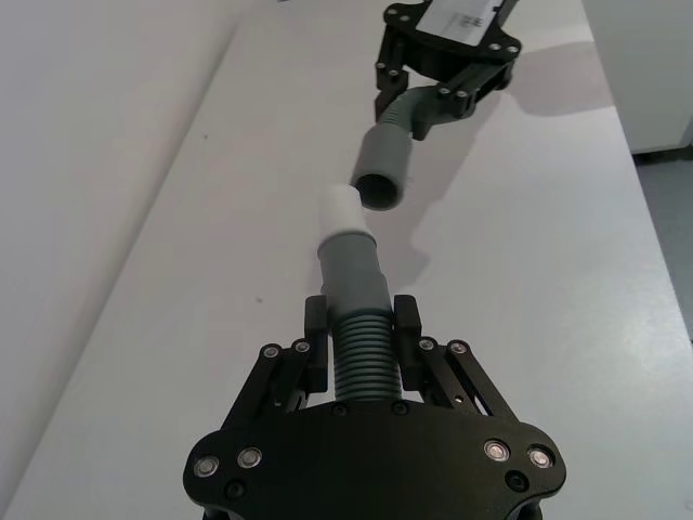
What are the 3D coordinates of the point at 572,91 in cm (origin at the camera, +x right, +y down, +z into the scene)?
(25.2, -18.9, 47.0)

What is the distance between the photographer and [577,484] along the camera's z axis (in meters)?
0.246

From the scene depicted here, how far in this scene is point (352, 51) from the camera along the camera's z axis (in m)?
0.622

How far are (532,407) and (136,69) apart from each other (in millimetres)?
497

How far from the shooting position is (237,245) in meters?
0.409

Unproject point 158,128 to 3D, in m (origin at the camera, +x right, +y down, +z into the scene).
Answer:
(-0.220, -0.157, 0.498)

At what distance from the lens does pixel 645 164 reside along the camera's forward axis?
123.1 centimetres

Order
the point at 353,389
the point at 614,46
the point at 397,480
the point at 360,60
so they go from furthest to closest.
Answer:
the point at 614,46
the point at 360,60
the point at 353,389
the point at 397,480

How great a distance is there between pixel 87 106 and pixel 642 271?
50.0 centimetres

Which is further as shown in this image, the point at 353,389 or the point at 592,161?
the point at 592,161

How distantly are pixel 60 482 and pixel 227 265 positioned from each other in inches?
7.90

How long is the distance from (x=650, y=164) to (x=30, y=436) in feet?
4.947

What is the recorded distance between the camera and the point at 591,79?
1.561ft

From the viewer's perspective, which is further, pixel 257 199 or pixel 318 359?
pixel 257 199

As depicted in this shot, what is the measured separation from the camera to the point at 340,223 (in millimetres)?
171

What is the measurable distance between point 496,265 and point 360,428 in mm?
278

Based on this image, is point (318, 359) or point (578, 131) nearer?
point (318, 359)

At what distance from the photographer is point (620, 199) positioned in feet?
1.215

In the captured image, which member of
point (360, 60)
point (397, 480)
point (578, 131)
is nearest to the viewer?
point (397, 480)

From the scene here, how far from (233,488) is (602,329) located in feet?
0.984

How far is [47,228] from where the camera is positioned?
0.357 meters

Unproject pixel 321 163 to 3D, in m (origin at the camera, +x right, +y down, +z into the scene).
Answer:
(-0.027, -0.110, 0.475)

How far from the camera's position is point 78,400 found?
0.328 meters
